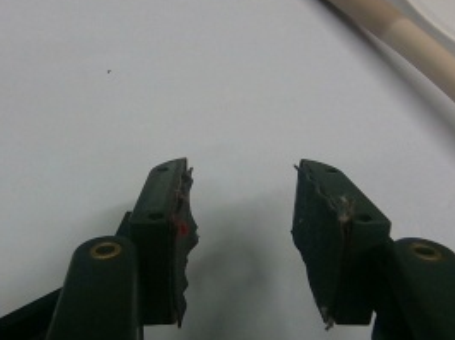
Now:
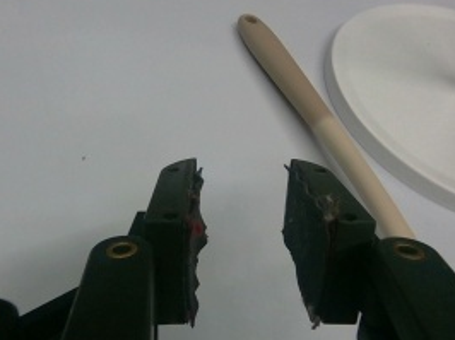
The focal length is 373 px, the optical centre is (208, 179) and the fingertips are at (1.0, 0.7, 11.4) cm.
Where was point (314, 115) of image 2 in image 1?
[382, 20]
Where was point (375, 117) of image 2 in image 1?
[453, 27]
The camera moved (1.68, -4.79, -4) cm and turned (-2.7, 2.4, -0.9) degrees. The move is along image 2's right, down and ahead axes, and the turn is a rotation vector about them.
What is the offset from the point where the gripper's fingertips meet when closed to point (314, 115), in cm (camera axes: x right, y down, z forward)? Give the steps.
Match in image 1: (382, 20)
Lens distortion: small
With the camera's turn undone = (382, 20) rotated by (2.7, -2.4, 0.9) degrees = (369, 5)
Shift in y = 5 - 115 = -110 px
Pixels from centre = 5 - 179 = -174 px
Depth = (focal length * move down - pixels from centre * move ahead) / shift = (373 * (-4.79) - (-174) * (-4)) / (-110) = (-1786.67 - 696) / (-110) = -2482.67 / (-110) = 22.6 cm
Right of the camera = (x - centre x) * depth / focal length = (314 - 208) * 22.6 / 373 = 6.4 cm
Down from the camera = (y - centre y) * depth / focal length = (115 - 179) * 22.6 / 373 = -3.9 cm
From the fingertips = (right, down, depth) - fingertips = (6.4, -3.9, 22.6) - (1.0, 0.7, 11.4) = (5.4, -4.6, 11.2) cm
Between the fingers? no
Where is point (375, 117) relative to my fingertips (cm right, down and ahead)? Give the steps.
Match in image 1: (453, 27)
Lens distortion: small
With the camera's turn undone = (453, 27) rotated by (2.7, -2.4, 0.9) degrees = (438, 14)
Shift in y = 14 - 117 = -103 px
Pixels from centre = 14 - 179 = -165 px
Depth = (focal length * move down - pixels from centre * move ahead) / shift = (373 * (-4.79) - (-165) * (-4)) / (-103) = (-1786.67 - 660) / (-103) = -2446.67 / (-103) = 23.8 cm
Right of the camera = (x - centre x) * depth / focal length = (375 - 208) * 23.8 / 373 = 10.7 cm
Down from the camera = (y - centre y) * depth / focal length = (117 - 179) * 23.8 / 373 = -4.0 cm
From the fingertips = (right, down, depth) - fingertips = (10.7, -4.0, 23.8) - (1.0, 0.7, 11.4) = (9.7, -4.7, 12.4) cm
Between the fingers? no
